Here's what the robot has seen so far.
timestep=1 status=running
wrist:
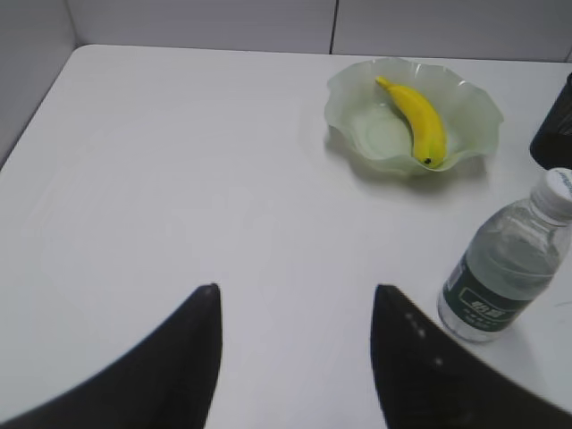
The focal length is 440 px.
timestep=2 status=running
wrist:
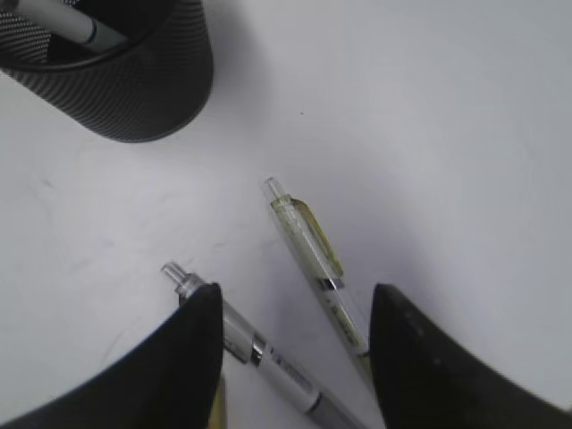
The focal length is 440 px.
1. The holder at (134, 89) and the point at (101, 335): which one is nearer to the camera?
the holder at (134, 89)
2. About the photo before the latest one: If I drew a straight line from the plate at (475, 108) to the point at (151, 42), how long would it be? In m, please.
0.484 metres
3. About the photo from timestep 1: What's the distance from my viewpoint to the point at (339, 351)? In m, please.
0.363 metres
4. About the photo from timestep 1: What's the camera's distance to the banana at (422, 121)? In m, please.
0.532 metres
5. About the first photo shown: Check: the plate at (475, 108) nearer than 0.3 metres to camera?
no
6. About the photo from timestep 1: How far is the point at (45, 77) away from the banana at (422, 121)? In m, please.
0.490 metres
